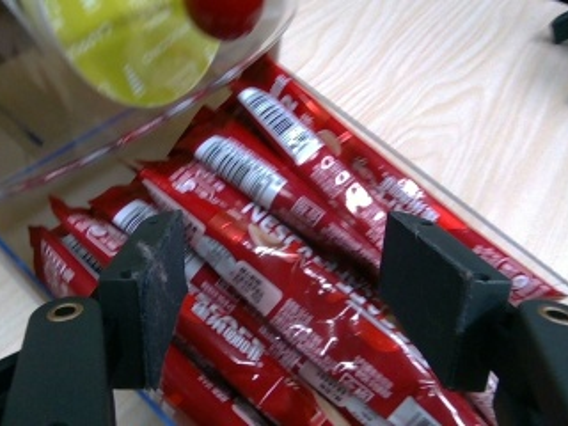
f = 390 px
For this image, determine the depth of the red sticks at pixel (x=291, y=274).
11.6 centimetres.

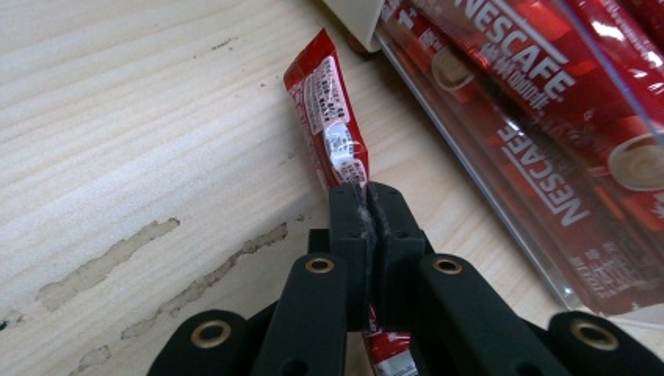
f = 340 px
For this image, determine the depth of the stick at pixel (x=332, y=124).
9.9 centimetres.

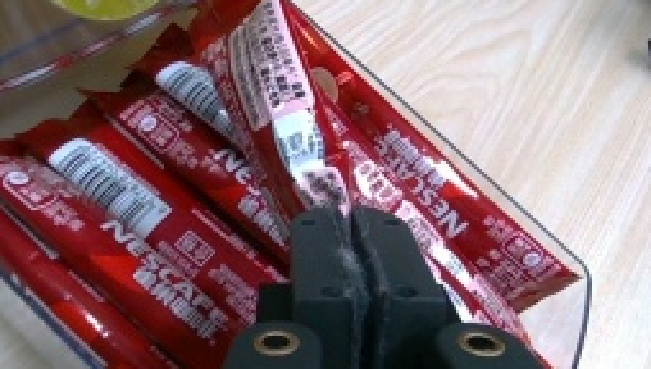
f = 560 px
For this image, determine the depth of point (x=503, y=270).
17.8 centimetres.

